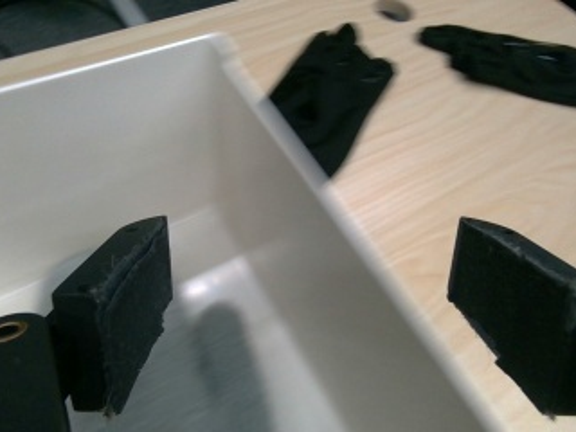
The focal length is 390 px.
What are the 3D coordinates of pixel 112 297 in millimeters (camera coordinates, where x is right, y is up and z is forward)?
(-30, -14, 67)

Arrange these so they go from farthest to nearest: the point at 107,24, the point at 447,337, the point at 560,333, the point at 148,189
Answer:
the point at 107,24 > the point at 447,337 > the point at 148,189 > the point at 560,333

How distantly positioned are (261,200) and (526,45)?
41.6 cm

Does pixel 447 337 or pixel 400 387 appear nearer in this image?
pixel 400 387

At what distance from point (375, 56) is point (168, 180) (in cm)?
29.2

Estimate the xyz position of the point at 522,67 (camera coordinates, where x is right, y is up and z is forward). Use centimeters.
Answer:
(25.9, 16.4, 43.6)

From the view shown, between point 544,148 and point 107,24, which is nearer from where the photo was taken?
point 544,148

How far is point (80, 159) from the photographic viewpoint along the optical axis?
0.633ft

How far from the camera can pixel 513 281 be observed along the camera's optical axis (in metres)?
0.08

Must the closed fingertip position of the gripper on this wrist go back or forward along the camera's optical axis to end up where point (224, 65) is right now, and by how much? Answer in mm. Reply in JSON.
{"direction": "forward", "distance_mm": 64}

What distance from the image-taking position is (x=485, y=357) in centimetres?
28.1

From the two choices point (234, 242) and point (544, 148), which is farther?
point (544, 148)

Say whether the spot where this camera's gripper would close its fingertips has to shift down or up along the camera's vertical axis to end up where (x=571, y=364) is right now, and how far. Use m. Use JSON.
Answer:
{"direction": "down", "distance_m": 0.018}

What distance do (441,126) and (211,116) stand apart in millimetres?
263

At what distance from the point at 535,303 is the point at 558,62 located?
0.50m

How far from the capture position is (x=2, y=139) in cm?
16.1

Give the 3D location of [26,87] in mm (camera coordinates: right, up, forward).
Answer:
(-102, 50, 148)

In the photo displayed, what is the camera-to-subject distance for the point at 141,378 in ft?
0.78

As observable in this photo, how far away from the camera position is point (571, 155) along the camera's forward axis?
0.40 meters

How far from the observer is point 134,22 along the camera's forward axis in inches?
51.22

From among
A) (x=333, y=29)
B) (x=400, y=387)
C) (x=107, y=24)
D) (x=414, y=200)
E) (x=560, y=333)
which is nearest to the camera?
(x=560, y=333)

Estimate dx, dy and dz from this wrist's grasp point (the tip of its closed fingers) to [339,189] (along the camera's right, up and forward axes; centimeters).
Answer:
(3.6, 2.9, 21.6)

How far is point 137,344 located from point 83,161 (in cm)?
14.9

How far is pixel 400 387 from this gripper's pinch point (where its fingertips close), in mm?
98

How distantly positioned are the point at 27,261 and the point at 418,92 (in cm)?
37.7

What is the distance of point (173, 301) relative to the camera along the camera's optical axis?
262mm

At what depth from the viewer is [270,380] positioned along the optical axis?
24.9 cm
